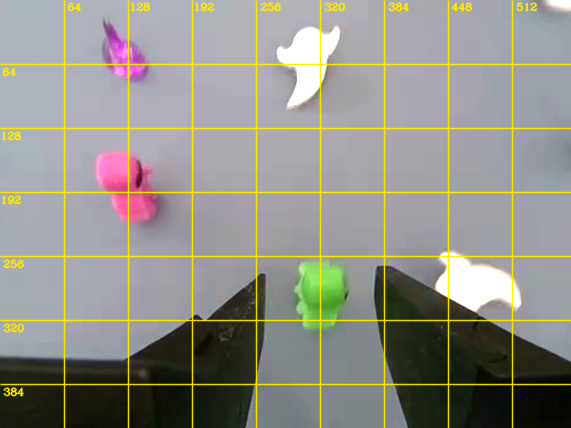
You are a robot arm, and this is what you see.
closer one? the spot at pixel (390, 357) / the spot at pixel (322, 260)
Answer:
The spot at pixel (390, 357).
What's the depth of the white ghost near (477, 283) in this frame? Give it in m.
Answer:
0.130 m.
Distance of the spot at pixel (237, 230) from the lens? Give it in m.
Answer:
0.141 m.
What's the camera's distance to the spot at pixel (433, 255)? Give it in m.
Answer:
0.142 m.
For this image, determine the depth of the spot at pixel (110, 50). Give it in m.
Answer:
0.158 m.
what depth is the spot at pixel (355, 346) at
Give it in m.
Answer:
0.130 m.
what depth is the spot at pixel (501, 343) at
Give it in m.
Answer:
0.064 m.
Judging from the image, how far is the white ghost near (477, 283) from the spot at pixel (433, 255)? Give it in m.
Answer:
0.018 m.
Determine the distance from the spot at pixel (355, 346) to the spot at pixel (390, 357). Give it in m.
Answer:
0.039 m.
